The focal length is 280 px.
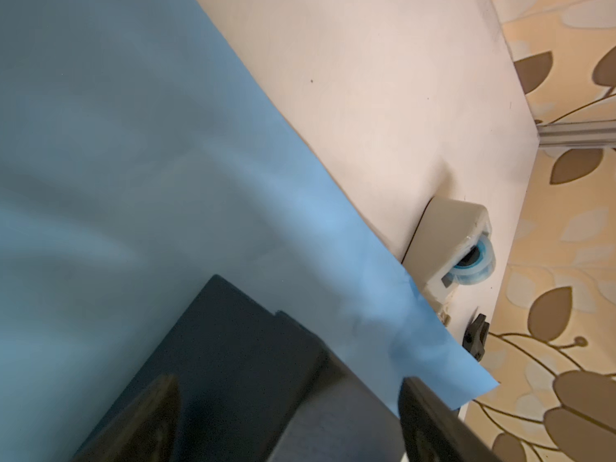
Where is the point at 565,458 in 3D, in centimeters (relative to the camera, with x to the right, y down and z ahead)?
(46.8, 39.0, 52.2)

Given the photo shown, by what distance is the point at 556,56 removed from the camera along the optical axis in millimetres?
412

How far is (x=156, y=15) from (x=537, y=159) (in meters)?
0.752

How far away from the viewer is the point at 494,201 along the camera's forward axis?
0.447 meters

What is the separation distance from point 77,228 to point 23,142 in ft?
0.103

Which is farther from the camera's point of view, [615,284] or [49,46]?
[615,284]

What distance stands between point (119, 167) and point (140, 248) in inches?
1.29

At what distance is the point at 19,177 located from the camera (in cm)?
8.9

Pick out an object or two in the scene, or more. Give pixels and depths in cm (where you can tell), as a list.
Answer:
- box [240, 354]
- small grey tape dispenser [453, 251]: 25.7 cm

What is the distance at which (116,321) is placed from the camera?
115 mm

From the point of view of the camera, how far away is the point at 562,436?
1.733ft

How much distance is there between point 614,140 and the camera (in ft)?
1.737

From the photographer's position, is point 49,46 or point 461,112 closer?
point 49,46

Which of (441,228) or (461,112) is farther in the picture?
(461,112)

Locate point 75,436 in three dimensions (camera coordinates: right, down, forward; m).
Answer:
(-0.100, 0.083, 0.110)

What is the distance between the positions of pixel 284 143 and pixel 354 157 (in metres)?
0.064

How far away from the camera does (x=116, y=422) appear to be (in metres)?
0.067

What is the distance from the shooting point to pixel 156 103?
113 mm
